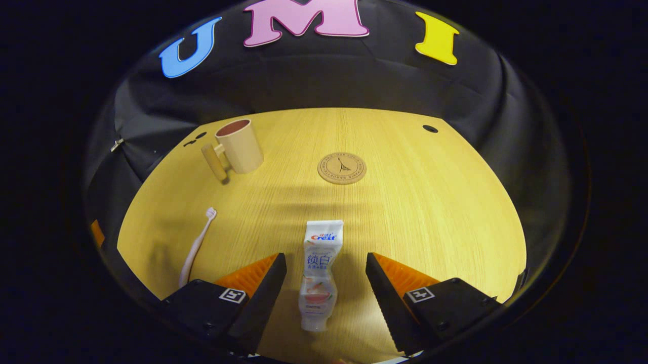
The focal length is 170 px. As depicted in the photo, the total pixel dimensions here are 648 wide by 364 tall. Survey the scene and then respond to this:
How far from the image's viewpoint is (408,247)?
187 mm

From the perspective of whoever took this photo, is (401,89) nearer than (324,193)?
No

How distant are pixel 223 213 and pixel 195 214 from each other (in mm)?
75

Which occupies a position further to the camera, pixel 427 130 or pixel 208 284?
pixel 427 130

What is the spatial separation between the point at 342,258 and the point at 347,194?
0.118 metres

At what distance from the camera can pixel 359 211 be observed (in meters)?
0.239

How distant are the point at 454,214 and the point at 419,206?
7.3 centimetres

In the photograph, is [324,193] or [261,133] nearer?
[324,193]

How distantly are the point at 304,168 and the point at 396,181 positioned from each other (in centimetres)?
17.9

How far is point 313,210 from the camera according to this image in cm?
24.6

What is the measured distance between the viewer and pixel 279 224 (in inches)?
9.03

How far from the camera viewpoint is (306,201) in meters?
0.258

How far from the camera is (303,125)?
460mm

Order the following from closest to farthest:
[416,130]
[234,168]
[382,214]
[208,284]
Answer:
[208,284], [382,214], [234,168], [416,130]

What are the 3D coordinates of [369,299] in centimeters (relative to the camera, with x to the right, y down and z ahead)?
(5.4, 15.2, 14.4)

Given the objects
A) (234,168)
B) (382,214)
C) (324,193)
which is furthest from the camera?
(234,168)

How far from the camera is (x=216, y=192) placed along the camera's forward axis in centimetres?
28.2

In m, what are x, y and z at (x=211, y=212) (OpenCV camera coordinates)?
(-0.201, 0.052, 0.237)

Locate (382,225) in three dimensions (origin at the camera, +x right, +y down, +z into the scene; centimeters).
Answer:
(8.4, 6.4, 21.7)

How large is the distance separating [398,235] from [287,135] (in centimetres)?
38.2

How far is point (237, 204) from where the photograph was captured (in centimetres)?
26.0

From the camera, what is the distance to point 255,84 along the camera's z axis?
16.62 inches

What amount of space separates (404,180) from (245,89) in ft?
1.974
